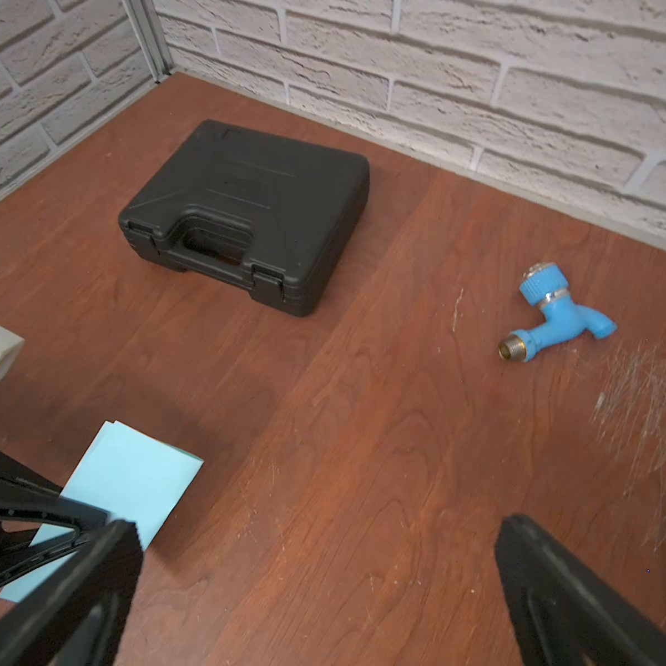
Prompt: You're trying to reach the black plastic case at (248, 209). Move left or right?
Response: Left.

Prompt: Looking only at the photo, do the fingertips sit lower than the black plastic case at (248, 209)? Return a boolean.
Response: True.

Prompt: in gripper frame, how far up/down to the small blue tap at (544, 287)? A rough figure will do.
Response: 4 centimeters down.

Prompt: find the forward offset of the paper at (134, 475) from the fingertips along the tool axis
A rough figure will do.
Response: 12 centimeters.

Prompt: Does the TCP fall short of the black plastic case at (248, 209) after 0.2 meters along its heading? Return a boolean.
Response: True

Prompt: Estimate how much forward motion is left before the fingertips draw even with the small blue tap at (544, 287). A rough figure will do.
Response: 28 centimeters.

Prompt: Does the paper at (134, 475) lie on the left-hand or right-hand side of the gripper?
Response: Left.

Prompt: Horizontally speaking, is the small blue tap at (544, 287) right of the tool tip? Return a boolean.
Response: True

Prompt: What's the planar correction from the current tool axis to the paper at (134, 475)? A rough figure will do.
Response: 13 centimeters left, 11 centimeters down.

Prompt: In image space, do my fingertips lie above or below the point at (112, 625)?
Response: Above.

